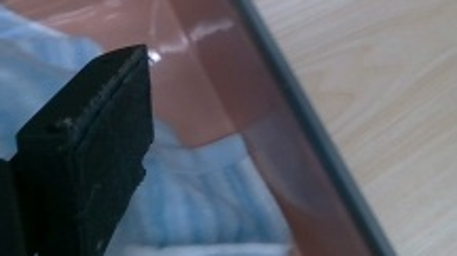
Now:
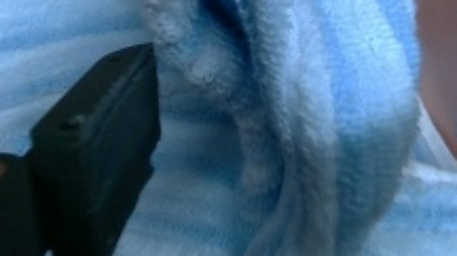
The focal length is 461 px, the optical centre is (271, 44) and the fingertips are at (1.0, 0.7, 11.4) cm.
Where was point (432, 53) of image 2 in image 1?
[255, 131]
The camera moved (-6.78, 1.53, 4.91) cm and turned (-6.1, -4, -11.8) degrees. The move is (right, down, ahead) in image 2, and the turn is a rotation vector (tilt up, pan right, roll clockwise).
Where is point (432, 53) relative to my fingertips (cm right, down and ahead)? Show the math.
Match in image 1: (255, 131)
Lens distortion: small
With the camera's turn undone = (255, 131) rotated by (6.1, 4, 11.8) degrees = (275, 80)
Disparity in x = 275 − 432 = -157 px
Pixels from centre = 275 − 271 = 4 px
Depth = (focal length × move right − pixels from centre × move ahead) ÷ disparity = (461 × (-6.78) − 4 × 4.91) ÷ (-157) = (-3125.58 − 19.64) ÷ (-157) = -3145.22 ÷ (-157) = 20.0 cm
Right of the camera = (x − centre x) × depth ÷ focal length = (432 − 271) × 20.0 ÷ 461 = 7.0 cm
Down from the camera = (y − centre y) × depth ÷ focal length = (53 − 44) × 20.0 ÷ 461 = 0.4 cm
Offset = (right, down, depth) − fingertips = (7.0, 0.4, 20.0) − (1.0, 0.7, 11.4) = (6.0, -0.3, 8.6) cm
Is that point where the fingertips would close? no
